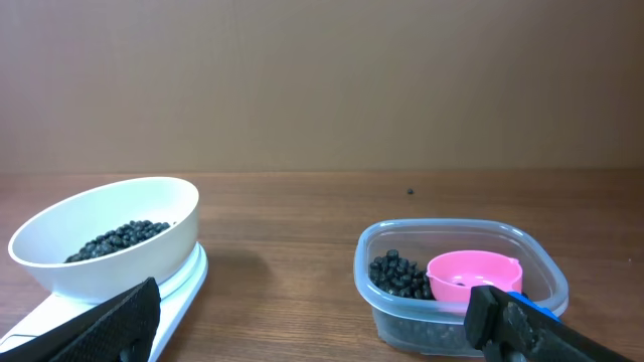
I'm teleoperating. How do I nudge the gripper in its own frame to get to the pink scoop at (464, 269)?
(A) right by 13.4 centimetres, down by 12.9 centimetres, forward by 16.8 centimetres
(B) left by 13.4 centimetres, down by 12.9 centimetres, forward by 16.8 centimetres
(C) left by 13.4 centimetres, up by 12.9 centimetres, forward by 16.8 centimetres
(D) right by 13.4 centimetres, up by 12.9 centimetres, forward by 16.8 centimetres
(A) right by 13.4 centimetres, down by 12.9 centimetres, forward by 16.8 centimetres
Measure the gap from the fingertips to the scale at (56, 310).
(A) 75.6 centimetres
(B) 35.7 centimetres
(B) 35.7 centimetres
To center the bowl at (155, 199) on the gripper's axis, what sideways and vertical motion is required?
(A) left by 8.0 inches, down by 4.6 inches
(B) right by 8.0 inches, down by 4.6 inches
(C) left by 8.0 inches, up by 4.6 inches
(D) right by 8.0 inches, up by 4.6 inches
(A) left by 8.0 inches, down by 4.6 inches
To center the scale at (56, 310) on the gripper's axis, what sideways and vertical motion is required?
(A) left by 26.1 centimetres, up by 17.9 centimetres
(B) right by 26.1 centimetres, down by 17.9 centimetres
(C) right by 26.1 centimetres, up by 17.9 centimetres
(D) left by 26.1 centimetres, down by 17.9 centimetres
(D) left by 26.1 centimetres, down by 17.9 centimetres
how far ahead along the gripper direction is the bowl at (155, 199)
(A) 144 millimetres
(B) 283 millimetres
(B) 283 millimetres
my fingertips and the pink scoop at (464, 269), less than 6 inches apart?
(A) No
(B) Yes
(A) No
